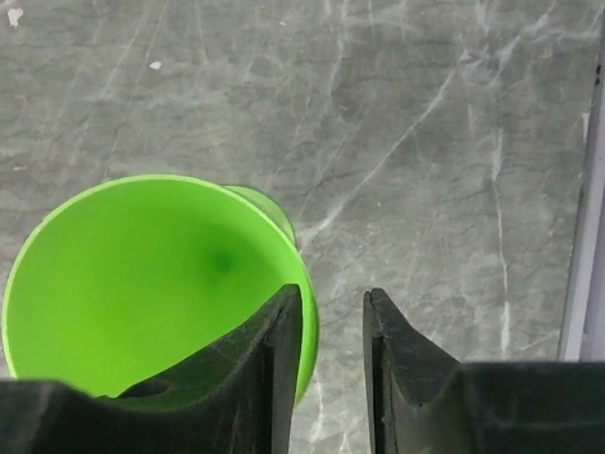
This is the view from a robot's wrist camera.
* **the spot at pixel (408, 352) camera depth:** 9cm
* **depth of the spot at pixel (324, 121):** 30cm
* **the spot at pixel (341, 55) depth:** 29cm
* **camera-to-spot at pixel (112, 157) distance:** 30cm
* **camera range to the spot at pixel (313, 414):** 31cm
